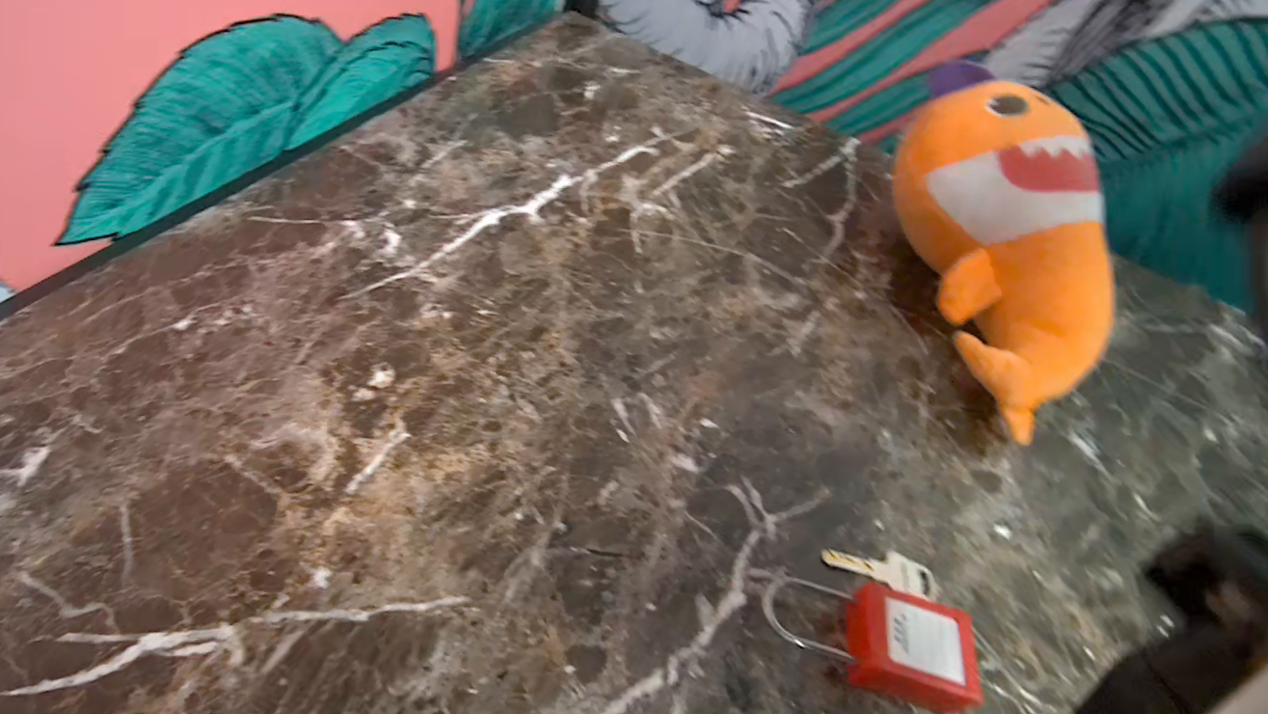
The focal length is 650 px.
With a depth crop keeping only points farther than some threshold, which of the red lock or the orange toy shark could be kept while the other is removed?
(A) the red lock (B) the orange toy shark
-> (B)
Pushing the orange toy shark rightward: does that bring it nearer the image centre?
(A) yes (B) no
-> (B)
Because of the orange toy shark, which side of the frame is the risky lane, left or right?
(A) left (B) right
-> (B)
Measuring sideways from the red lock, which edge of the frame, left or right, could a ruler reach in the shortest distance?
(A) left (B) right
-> (B)
